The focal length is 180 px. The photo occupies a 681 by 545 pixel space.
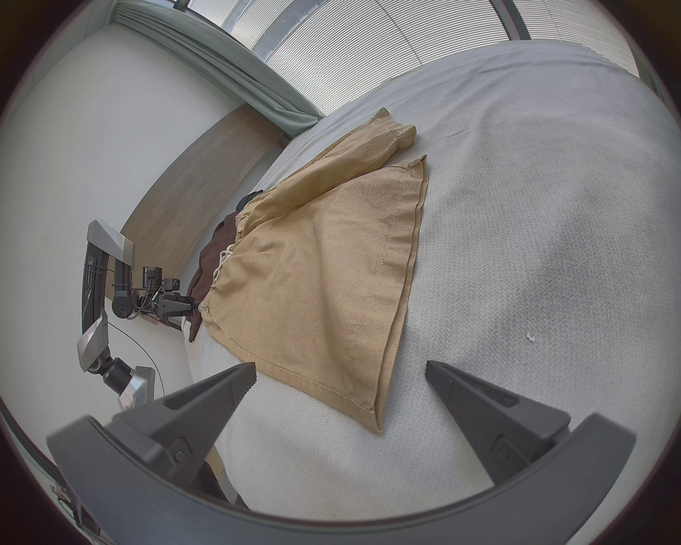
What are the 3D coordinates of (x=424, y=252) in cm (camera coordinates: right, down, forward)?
(5.9, -1.4, 11.9)

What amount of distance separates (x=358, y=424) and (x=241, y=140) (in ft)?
4.75

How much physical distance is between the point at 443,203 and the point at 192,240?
108.8 cm

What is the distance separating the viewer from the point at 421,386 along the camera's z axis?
8.0 cm

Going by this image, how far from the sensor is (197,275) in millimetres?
529

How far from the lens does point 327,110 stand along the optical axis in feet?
3.28

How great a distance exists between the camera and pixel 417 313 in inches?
4.01

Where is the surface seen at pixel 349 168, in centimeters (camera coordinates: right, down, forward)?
(1.4, -13.3, 21.5)

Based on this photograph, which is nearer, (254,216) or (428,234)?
(428,234)

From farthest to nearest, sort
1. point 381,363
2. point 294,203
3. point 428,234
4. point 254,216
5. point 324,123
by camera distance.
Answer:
point 324,123 → point 254,216 → point 294,203 → point 428,234 → point 381,363

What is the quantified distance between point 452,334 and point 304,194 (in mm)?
247

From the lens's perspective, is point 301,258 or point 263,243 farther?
point 263,243

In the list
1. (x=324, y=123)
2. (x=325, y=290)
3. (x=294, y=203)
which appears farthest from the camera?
(x=324, y=123)

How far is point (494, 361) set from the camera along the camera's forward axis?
0.06m

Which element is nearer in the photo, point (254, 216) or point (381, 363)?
point (381, 363)

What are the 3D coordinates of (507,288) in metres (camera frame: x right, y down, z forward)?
(0.087, 0.008, 0.074)

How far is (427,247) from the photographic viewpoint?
11.9 centimetres

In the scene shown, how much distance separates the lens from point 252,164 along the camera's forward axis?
102.4cm

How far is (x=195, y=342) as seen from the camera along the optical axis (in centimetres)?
39.8

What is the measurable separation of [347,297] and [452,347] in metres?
0.07

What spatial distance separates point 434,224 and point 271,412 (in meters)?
0.20

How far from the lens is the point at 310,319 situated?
5.80 inches

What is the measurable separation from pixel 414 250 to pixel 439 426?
0.351 feet
